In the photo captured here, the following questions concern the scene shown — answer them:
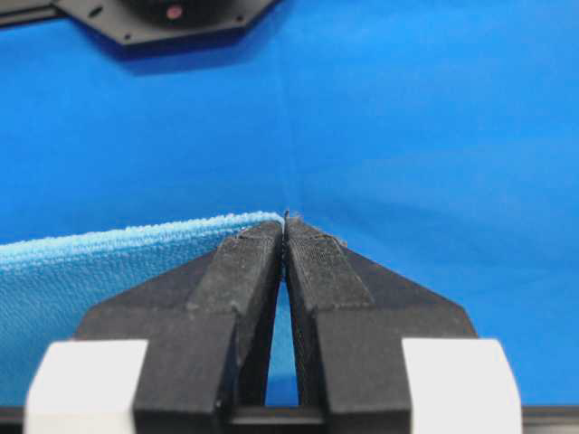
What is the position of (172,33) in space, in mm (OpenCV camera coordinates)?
(-59, -99, 317)

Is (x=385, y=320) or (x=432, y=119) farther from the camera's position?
(x=432, y=119)

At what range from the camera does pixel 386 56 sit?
30.9 centimetres

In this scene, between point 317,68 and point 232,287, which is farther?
point 317,68

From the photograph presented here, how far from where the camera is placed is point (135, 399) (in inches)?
2.73

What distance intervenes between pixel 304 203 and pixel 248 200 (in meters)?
0.028

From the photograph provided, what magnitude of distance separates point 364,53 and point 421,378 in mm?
264

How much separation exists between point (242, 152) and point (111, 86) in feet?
0.286

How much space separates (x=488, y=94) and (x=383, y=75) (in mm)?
54

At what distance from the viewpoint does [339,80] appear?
1.001 ft

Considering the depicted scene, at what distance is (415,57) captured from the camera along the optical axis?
1.007 ft

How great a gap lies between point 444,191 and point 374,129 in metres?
0.048

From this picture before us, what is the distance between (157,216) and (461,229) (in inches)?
5.70

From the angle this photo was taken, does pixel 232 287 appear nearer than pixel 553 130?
Yes

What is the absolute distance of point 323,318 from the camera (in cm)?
8.8

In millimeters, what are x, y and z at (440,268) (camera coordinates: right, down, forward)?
(72, 25, 257)

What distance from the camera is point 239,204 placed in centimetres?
28.3

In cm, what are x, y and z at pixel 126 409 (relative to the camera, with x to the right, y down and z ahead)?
(-1.8, 2.3, 6.8)

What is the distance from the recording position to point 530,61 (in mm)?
299

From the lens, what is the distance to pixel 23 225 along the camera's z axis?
11.30 inches

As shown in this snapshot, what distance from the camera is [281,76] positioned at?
31.0 centimetres
